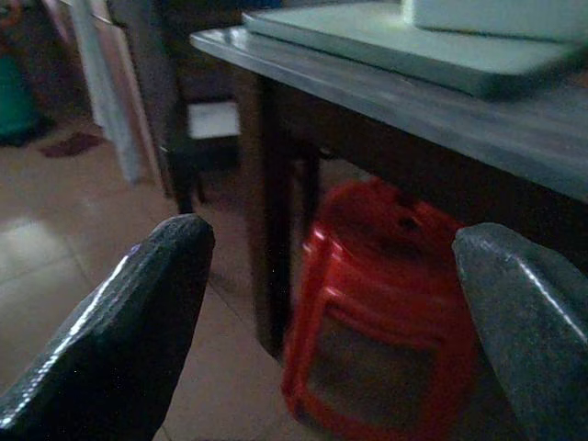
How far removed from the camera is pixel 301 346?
67.9 cm

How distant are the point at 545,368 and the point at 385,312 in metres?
0.46

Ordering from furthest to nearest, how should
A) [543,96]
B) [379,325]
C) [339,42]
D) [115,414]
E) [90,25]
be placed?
[90,25], [379,325], [339,42], [543,96], [115,414]

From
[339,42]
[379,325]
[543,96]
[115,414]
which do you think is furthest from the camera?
[379,325]

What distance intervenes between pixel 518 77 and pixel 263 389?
80.1cm

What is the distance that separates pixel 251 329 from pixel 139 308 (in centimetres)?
97.3

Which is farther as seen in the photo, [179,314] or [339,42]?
[339,42]

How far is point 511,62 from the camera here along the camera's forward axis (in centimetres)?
32.9

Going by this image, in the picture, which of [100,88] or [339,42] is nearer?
[339,42]

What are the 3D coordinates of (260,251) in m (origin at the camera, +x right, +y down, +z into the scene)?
(-0.066, 0.068, 0.715)

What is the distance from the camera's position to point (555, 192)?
260 millimetres

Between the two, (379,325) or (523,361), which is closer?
(523,361)

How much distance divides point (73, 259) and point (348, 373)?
0.93 metres

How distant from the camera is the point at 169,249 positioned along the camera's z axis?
3.08 inches

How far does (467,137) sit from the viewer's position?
0.865ft

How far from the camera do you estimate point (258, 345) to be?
95.3 cm

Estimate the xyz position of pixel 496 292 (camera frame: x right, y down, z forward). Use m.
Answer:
(0.044, 0.017, 0.081)

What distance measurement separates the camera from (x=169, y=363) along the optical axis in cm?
7.6

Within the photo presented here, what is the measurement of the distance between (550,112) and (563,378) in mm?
292

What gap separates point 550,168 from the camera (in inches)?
8.88

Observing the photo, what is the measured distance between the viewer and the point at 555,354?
0.06 metres

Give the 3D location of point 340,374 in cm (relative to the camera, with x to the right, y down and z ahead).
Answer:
(10.7, 37.6, 88.9)

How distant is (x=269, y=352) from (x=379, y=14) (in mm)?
765
